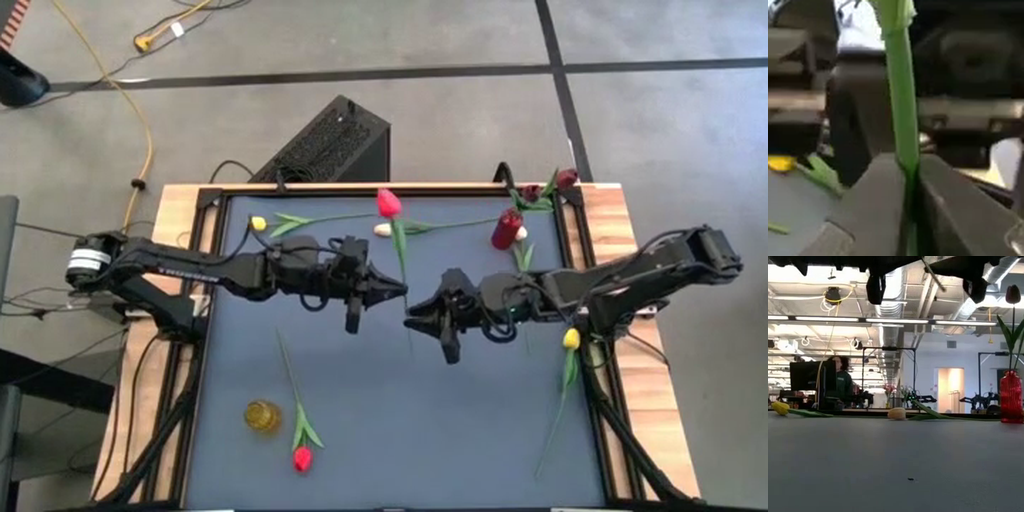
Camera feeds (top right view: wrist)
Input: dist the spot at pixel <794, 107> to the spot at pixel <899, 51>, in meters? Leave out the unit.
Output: 0.103
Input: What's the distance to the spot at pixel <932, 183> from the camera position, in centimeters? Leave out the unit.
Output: 9.1
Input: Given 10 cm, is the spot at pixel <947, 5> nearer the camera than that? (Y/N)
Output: N
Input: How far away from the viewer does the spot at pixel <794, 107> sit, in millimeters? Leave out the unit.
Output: 190
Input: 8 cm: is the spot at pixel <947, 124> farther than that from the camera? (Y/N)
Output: Y
